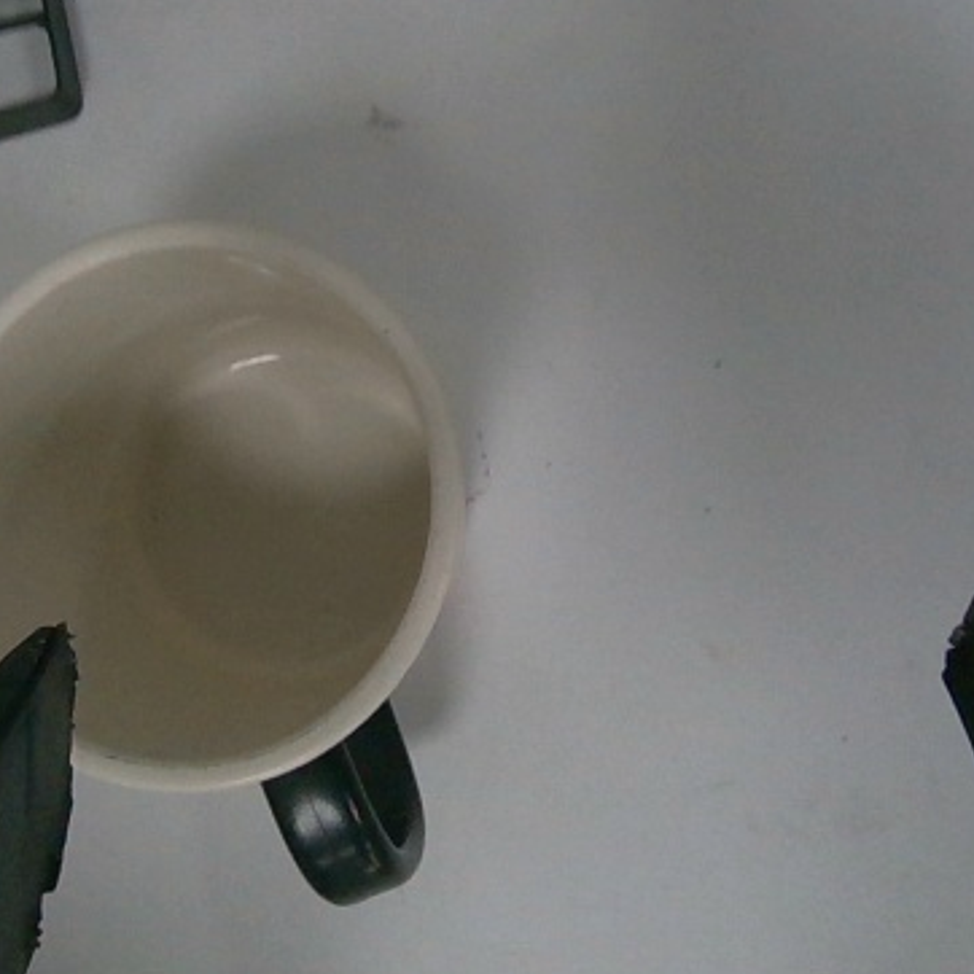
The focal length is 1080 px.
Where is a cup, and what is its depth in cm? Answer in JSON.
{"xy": [192, 447], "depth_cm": 26.5}
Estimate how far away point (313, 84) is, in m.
0.273
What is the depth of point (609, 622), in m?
0.248
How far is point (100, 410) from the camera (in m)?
0.238
